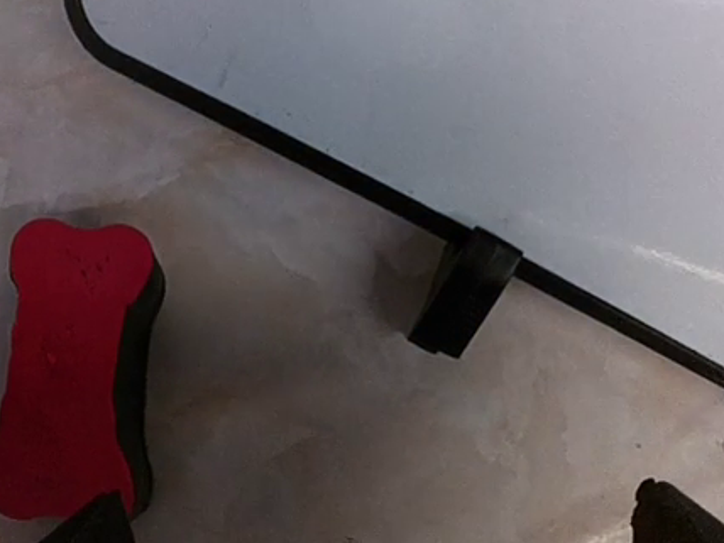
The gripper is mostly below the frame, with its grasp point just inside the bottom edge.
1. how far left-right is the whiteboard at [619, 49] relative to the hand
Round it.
right 6 centimeters
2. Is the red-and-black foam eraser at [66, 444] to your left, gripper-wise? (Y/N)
Y
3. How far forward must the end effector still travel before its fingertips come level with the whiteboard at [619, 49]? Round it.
approximately 7 centimeters
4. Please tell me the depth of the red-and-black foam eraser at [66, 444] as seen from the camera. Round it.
approximately 11 centimeters
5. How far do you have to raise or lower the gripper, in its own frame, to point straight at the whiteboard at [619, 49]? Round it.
up 7 centimeters
